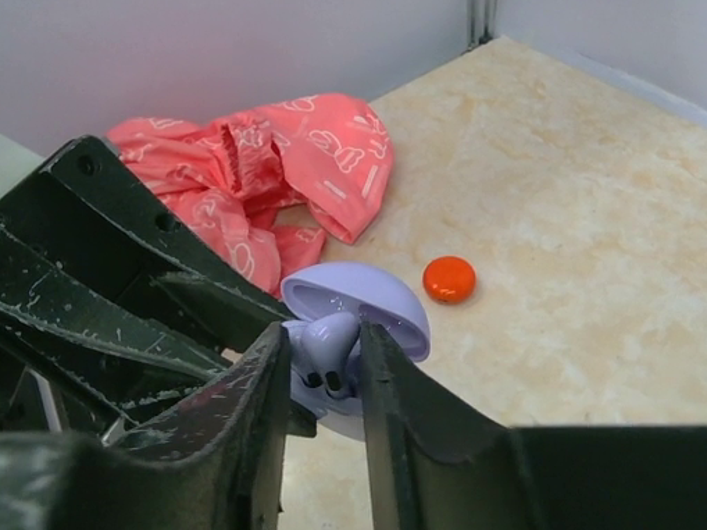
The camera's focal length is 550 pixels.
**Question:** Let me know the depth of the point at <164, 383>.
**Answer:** 184 millimeters.

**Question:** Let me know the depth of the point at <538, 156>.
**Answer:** 626 millimeters.

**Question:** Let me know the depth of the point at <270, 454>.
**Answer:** 101 millimeters.

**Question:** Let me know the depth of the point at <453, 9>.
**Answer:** 810 millimeters.

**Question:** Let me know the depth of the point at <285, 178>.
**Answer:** 546 millimeters.

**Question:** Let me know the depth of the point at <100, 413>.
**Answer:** 195 millimeters.

